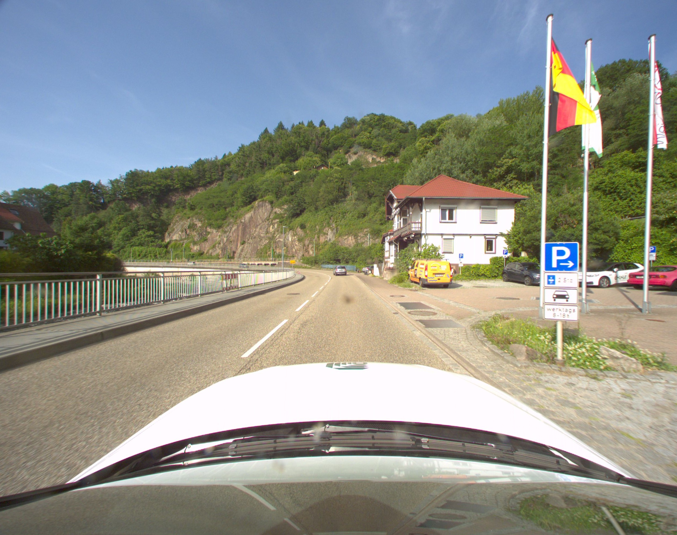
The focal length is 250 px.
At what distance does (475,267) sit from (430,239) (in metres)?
4.55

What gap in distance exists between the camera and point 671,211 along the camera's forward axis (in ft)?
51.1

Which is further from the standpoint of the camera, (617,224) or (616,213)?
(616,213)

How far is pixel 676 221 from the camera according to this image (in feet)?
50.8

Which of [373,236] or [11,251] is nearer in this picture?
[11,251]

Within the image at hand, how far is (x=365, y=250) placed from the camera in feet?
200

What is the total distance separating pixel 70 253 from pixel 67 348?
53196mm

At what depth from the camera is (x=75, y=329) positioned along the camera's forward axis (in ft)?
18.7

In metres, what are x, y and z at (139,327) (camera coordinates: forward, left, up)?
(6.42, 5.18, -1.55)

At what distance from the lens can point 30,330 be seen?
5529 mm

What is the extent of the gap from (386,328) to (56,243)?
57.4 metres

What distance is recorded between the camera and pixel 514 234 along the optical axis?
2350 centimetres

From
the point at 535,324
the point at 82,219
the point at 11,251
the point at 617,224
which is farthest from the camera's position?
the point at 82,219

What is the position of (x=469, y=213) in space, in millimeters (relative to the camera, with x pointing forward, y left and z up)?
(23604, -11729, 4865)

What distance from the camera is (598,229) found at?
17.7m

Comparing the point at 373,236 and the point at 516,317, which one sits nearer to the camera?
the point at 516,317

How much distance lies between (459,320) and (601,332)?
2.81m

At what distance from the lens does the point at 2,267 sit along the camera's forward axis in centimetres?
3344

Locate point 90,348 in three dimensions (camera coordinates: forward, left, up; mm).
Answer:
(4976, 4967, -1600)

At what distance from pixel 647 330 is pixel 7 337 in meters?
13.3

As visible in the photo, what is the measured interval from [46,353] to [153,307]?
4.57 metres

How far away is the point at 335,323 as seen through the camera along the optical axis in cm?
714

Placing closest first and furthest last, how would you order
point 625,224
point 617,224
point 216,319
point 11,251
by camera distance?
1. point 216,319
2. point 617,224
3. point 625,224
4. point 11,251
